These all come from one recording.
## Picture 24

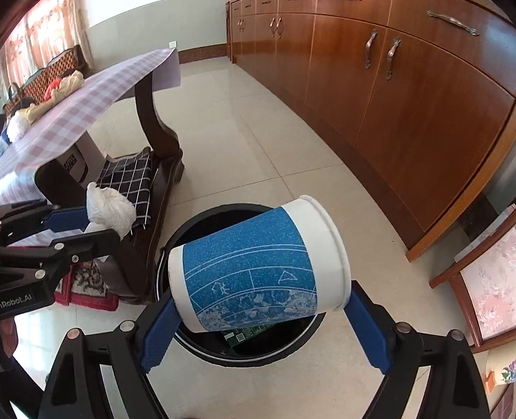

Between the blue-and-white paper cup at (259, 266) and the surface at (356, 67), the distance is 0.72 meters.
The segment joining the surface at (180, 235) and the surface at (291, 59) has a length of 1.01 meters.
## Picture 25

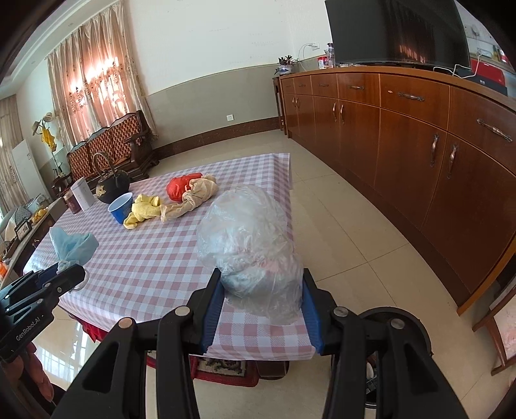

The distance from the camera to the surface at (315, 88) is 1.19 meters.
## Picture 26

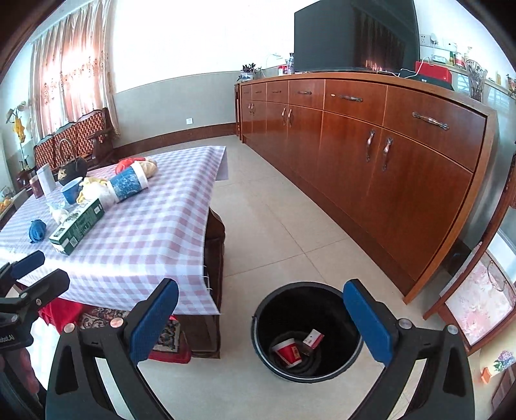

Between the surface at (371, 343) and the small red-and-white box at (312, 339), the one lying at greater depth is the small red-and-white box at (312, 339).
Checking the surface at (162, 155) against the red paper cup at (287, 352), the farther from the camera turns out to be the surface at (162, 155).
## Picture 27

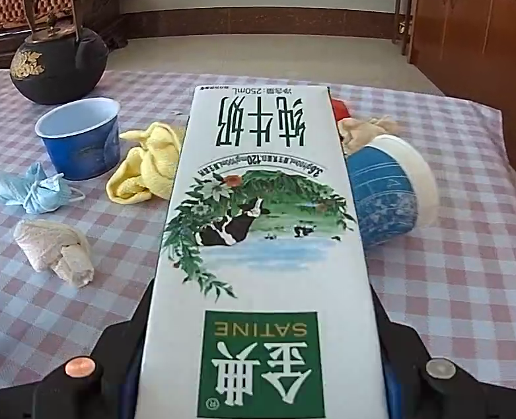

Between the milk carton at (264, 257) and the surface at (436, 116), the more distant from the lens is the surface at (436, 116).
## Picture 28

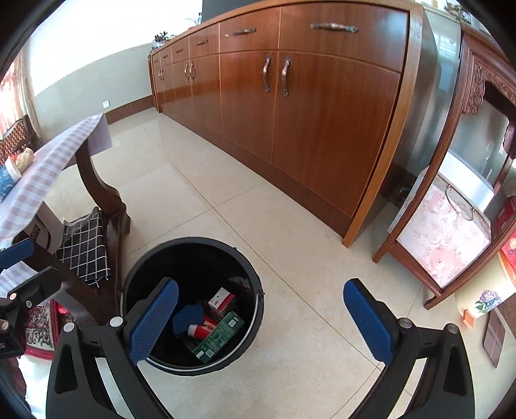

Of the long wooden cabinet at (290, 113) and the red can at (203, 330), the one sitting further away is the long wooden cabinet.
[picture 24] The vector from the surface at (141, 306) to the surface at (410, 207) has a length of 0.79 meters.
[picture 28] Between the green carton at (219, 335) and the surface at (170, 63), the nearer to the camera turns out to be the green carton at (219, 335).
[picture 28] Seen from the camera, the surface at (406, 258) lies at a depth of 0.49 meters.
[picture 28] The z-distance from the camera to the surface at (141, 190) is 0.84 meters.
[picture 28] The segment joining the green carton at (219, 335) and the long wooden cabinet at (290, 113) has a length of 0.65 meters.
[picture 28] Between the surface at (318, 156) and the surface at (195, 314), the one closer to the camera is the surface at (195, 314).
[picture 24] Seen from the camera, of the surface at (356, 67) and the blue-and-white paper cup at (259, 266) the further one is the surface at (356, 67).
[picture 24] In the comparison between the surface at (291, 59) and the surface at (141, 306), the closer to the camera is the surface at (141, 306).
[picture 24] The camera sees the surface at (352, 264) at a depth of 0.53 meters.
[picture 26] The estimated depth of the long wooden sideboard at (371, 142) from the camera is 0.65 meters.
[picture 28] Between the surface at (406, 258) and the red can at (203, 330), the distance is 0.62 meters.
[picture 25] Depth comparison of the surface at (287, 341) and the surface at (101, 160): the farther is the surface at (101, 160).
